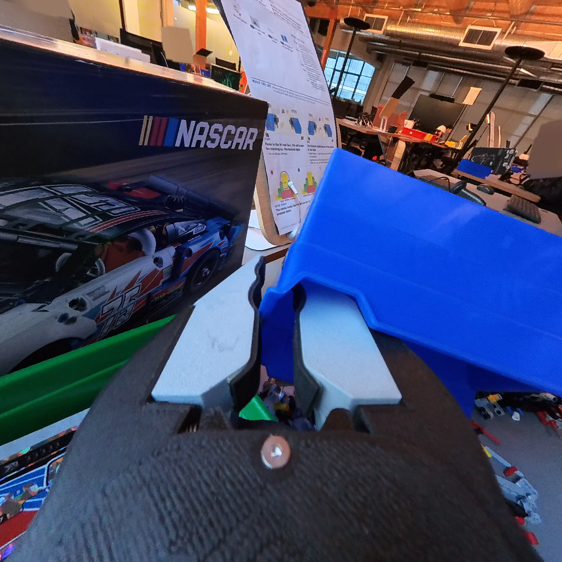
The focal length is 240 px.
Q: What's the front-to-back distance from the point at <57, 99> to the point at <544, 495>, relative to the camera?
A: 156 mm.
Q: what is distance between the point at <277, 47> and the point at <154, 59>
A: 2672 mm.
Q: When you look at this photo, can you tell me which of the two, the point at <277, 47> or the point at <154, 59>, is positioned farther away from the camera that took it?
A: The point at <154, 59>.
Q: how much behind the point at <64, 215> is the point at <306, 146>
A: 339 mm.
